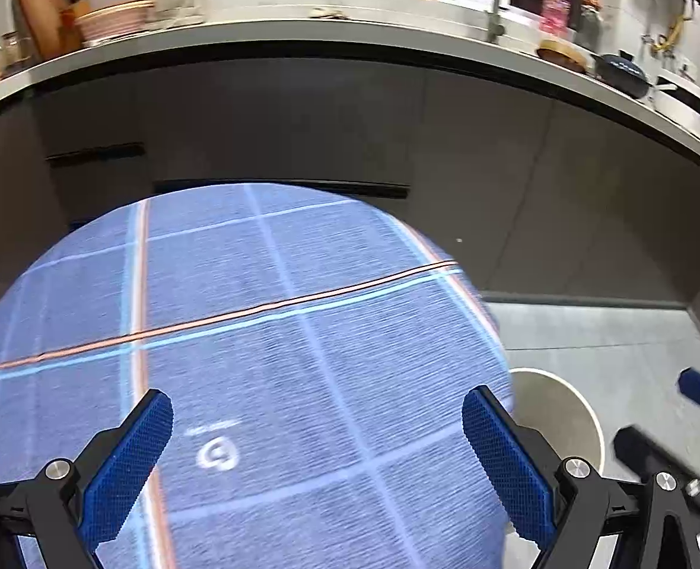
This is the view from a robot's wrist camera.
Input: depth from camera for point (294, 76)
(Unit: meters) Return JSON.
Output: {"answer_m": 0.694}
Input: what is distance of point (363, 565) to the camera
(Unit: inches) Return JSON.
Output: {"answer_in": 6.8}
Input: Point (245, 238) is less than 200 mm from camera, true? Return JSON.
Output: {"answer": false}
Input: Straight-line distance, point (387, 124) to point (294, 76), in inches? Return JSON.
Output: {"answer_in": 9.3}
